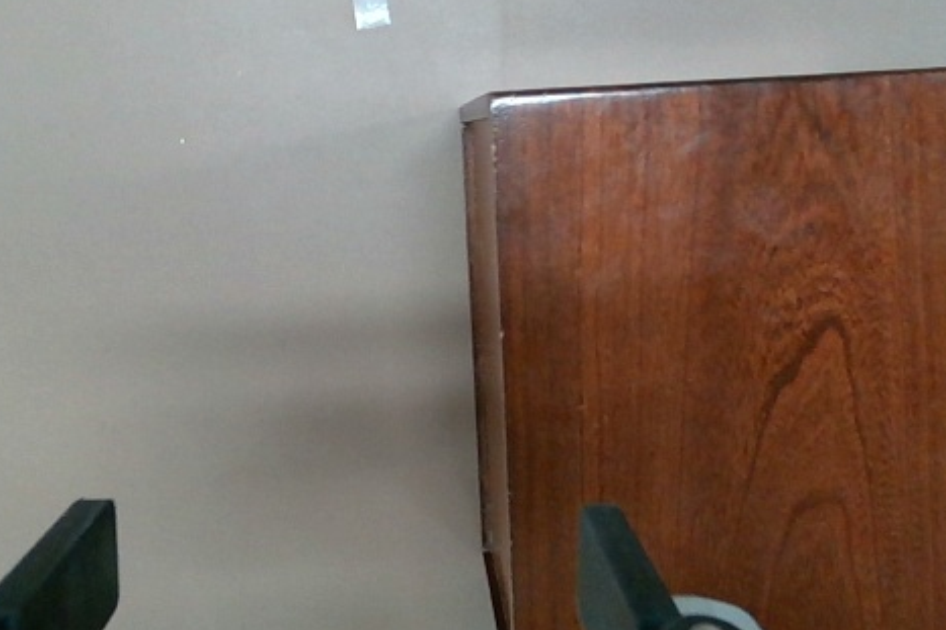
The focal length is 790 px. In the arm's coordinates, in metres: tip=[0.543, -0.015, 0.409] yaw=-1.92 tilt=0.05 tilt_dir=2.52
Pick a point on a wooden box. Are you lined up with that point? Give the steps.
Wooden box: at (754, 292)
Spot straight below the gripper: (393, 234)
Offset right in the picture ≈ 0.174 m
Offset up in the picture ≈ 0.001 m
Picture right, in the arm's axes = (cos(yaw), sin(yaw)) = (cos(-1.92), sin(-1.92)) = (-0.342, -0.940)
Picture up, in the arm's axes = (-sin(yaw), cos(yaw)) = (0.940, -0.342)
Move = offset right · picture right + offset up · picture up = 0.174 · (-0.342, -0.940) + 0.001 · (0.940, -0.342) = (-0.059, -0.164) m
New position = tip + move = (0.543, -0.015) + (-0.059, -0.164) = (0.484, -0.179) m
Distance to move = √((-0.059)² + (-0.164)²) = 0.174 m
Lined up (within 0.02 m)? 0.174 ≥ 0.02, so no
